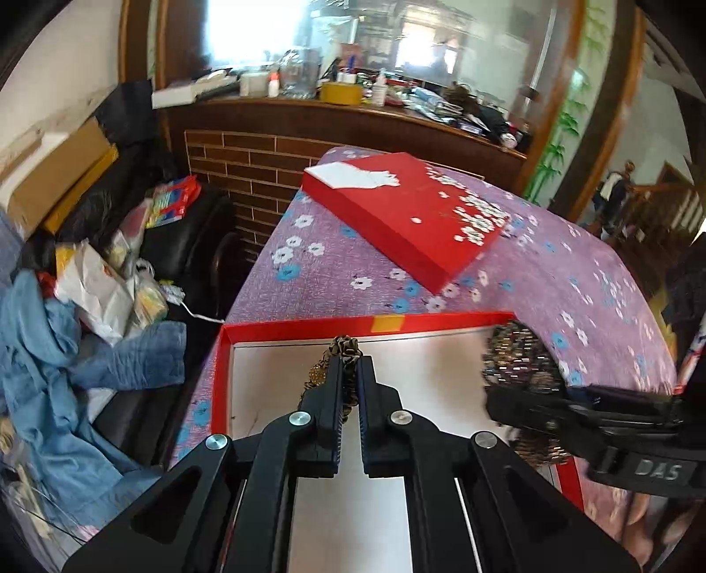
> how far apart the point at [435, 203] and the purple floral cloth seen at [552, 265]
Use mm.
That's roughly 250 mm.
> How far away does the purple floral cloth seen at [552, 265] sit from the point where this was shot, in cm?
Depth: 37.7 cm.
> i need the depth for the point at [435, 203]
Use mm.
It's about 340 mm away.
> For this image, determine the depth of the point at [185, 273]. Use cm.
It's about 65.9 cm away.
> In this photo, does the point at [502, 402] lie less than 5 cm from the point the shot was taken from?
No
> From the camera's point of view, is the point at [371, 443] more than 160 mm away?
No
